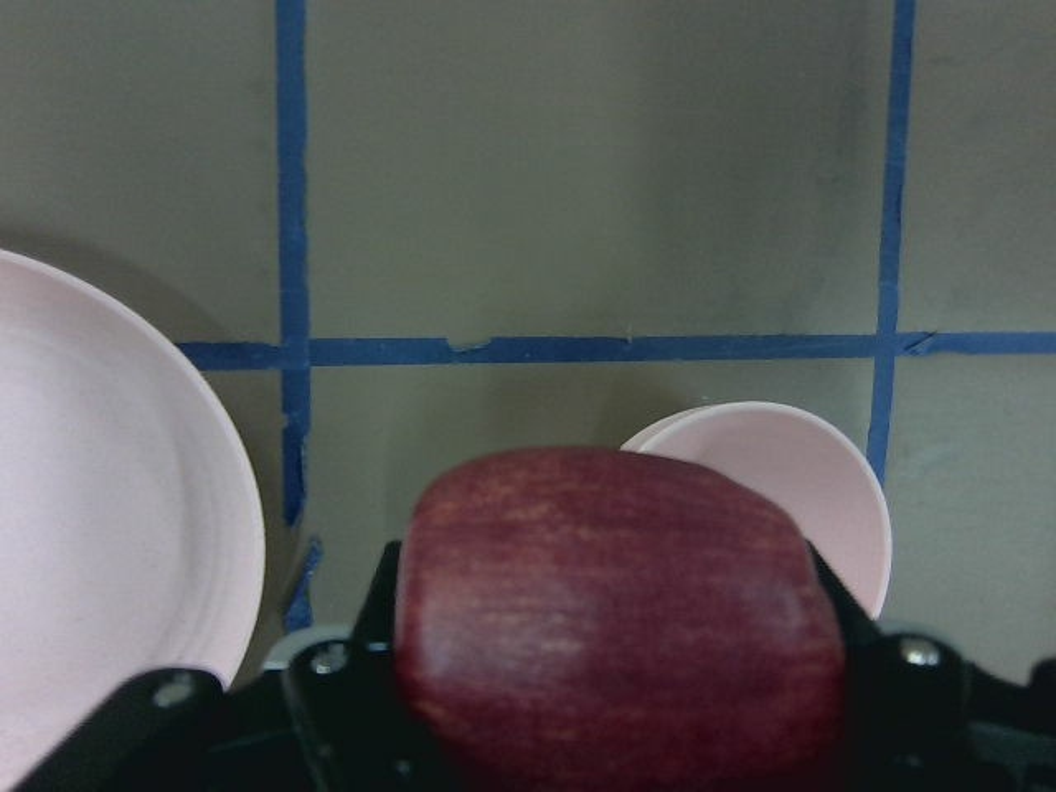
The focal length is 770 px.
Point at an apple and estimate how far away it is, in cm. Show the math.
Location: (617, 619)
Edges: (396, 619), (835, 619)
Size in the image = 835 - 396 = 439 px
Actual size ~ 6.8 cm
Depth = focal length * actual size / size in the image = 770 * 6.8 / 439 = 11.9 cm
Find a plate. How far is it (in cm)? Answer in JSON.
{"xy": [776, 449], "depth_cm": 29.5}
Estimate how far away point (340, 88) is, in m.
0.270
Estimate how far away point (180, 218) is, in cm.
26.3
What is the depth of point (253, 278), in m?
0.271
